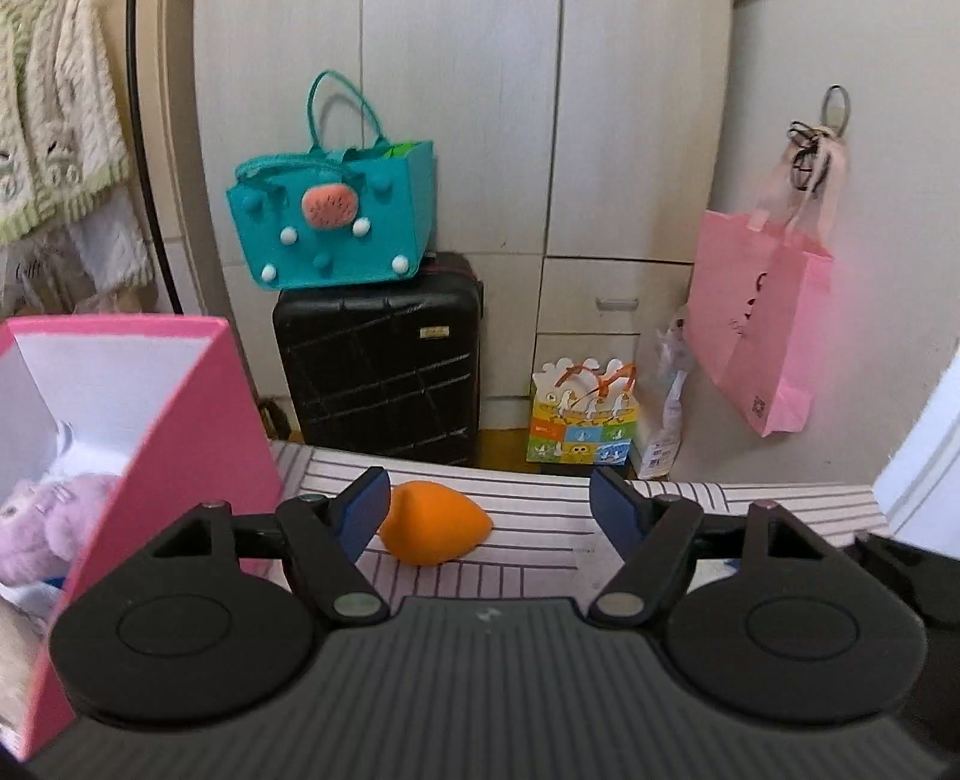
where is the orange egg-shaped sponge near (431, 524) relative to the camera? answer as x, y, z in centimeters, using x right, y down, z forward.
(-2.4, 6.8, 19.1)
